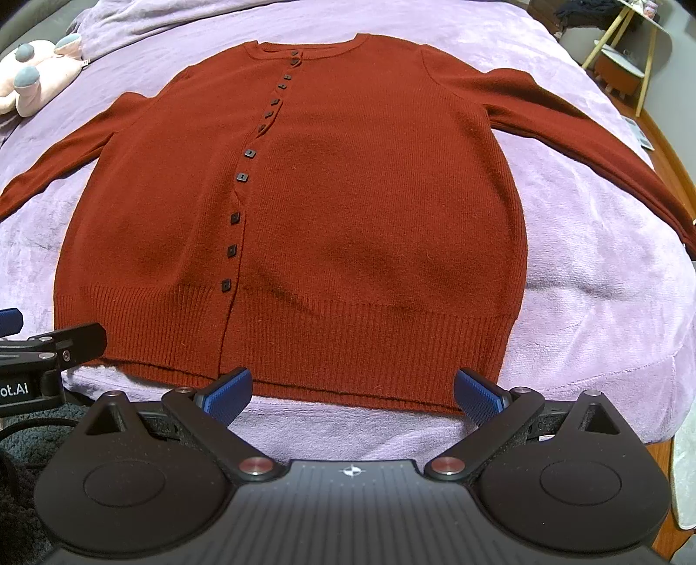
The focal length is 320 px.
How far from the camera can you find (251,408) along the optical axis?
0.223m

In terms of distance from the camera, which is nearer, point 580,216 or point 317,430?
point 317,430

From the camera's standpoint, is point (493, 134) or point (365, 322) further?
point (493, 134)

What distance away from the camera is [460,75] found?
342 millimetres

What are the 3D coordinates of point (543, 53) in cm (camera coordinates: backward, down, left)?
(-42.3, -48.2, -38.0)

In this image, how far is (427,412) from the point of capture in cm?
21.8

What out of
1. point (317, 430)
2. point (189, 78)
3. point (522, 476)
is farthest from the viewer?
point (189, 78)

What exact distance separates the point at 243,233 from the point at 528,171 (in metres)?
0.271

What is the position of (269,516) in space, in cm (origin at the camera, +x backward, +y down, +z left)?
(-4.3, 3.6, 1.4)

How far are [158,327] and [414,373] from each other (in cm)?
20.7

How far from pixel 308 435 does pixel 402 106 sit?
337 millimetres

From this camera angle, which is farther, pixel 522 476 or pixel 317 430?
pixel 317 430

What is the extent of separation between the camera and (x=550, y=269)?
0.231 metres

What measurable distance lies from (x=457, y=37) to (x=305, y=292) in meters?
0.544

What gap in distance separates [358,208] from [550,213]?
0.173m

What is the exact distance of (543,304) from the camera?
233 millimetres

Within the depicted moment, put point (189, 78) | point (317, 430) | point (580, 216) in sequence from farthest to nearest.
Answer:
point (189, 78), point (580, 216), point (317, 430)

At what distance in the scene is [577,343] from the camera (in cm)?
22.4

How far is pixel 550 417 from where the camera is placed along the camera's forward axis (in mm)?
76

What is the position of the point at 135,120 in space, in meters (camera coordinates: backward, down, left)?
(-0.335, -0.249, 0.310)

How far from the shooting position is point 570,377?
21.5 centimetres

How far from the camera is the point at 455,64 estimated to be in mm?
357

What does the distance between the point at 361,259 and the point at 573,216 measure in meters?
0.205
